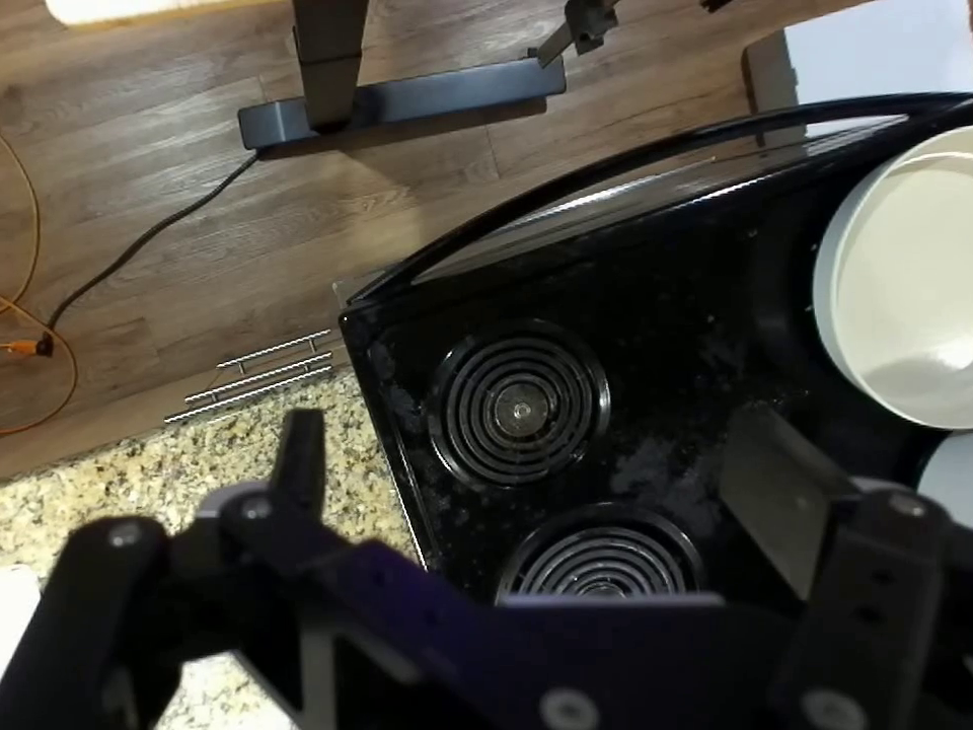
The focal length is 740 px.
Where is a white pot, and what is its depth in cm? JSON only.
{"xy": [937, 275], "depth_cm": 73.8}
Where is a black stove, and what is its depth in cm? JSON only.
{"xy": [678, 304], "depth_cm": 71.2}
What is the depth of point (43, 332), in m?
1.55
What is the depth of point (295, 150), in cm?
154.6
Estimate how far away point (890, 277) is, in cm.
73.4
